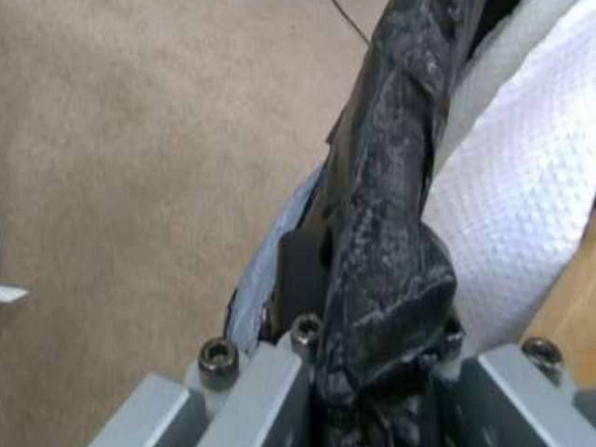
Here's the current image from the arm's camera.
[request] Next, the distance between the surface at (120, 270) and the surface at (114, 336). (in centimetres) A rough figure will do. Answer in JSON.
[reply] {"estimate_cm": 8}
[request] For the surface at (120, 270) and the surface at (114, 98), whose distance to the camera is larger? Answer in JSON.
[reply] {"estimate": "surface at (114, 98)"}
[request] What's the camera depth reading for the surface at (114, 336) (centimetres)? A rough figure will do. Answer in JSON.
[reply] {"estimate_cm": 62}
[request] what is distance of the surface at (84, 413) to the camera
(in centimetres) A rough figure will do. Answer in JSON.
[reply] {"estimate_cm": 55}
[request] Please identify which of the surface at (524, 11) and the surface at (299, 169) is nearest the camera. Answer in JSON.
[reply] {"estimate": "surface at (524, 11)"}
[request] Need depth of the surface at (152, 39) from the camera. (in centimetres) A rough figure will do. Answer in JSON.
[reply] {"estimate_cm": 101}
